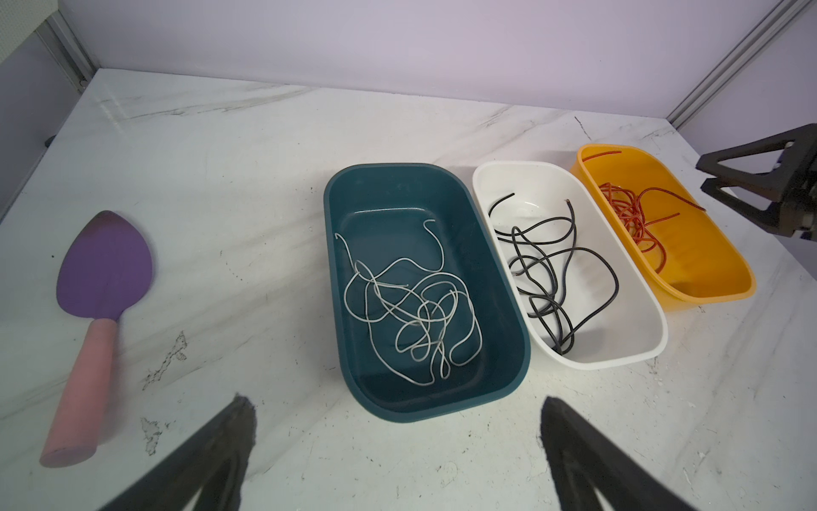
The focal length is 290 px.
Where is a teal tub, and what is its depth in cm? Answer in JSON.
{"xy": [398, 195], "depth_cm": 36.1}
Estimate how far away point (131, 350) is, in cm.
24.9
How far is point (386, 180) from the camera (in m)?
0.342
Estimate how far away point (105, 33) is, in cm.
41.7
